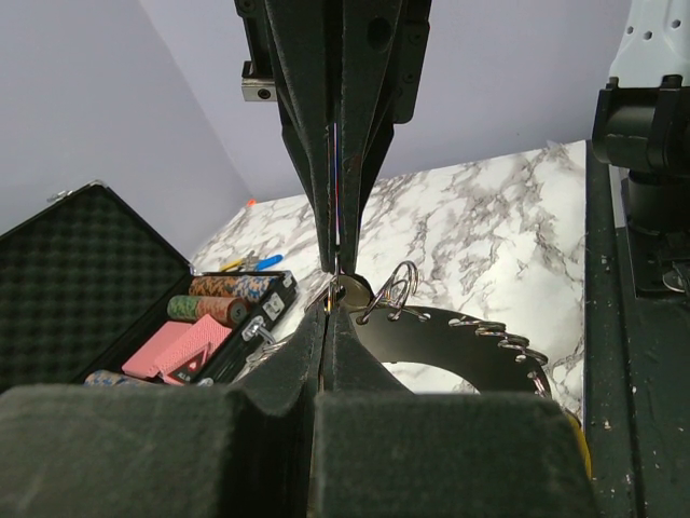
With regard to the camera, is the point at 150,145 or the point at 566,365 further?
the point at 150,145

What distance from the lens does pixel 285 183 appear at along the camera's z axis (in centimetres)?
96.6

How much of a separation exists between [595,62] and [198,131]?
29.36 inches

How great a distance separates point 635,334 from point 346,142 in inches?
12.63

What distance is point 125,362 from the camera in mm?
572

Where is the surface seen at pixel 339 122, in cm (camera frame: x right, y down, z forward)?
(-0.3, -4.8, 14.2)

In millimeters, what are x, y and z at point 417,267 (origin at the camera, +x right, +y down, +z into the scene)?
(87, 4, 527)

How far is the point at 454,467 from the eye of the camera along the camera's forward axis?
0.030 m

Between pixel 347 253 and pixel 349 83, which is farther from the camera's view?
pixel 347 253

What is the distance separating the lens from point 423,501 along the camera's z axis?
2.9cm

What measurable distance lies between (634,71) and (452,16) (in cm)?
37.1

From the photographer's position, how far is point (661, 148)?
32.5 centimetres

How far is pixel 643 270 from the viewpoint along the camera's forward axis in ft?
1.235

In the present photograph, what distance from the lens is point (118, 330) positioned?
603mm

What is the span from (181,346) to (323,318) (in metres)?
0.454

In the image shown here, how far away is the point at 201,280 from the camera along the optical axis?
0.638 metres

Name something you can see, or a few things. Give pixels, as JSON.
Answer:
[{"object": "keyring", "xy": [475, 335]}]

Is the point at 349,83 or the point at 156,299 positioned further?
the point at 156,299
